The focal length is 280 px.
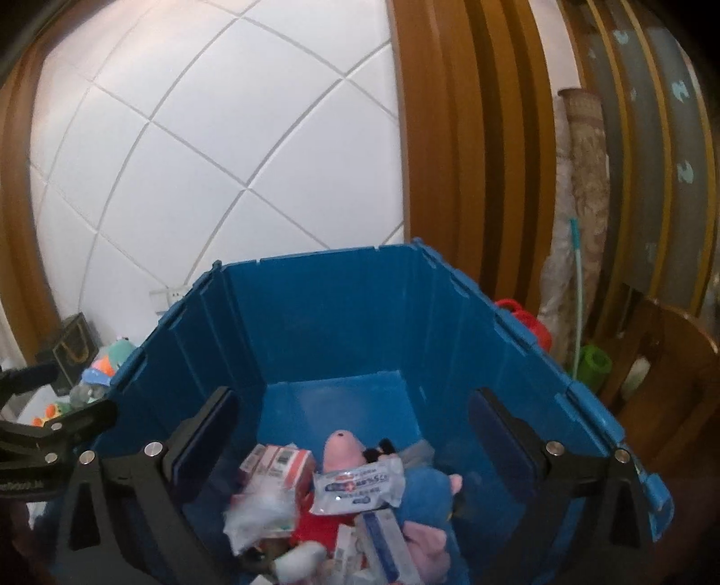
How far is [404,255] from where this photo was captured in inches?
21.03

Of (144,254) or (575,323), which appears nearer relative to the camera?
(144,254)

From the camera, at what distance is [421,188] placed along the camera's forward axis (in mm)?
646

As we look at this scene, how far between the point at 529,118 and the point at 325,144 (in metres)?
0.602

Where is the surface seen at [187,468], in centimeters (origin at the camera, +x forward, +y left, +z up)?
(6.3, 5.1, -4.9)

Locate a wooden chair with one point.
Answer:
(665,360)

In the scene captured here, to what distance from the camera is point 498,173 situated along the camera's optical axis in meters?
0.611

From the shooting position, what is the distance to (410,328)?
55.9 centimetres

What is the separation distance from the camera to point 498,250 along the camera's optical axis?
714 millimetres

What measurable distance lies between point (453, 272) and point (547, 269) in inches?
25.37

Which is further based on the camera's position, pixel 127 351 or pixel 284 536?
pixel 127 351

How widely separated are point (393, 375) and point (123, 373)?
545 millimetres

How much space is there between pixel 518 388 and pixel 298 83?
0.833m

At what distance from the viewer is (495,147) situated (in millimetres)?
577

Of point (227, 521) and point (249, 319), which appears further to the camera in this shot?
point (249, 319)

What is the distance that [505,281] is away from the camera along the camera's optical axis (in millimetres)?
759

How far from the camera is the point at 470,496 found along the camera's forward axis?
10.35 inches

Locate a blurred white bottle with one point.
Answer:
(299, 556)

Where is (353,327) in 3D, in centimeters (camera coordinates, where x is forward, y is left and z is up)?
(58.7, 0.3, -4.3)
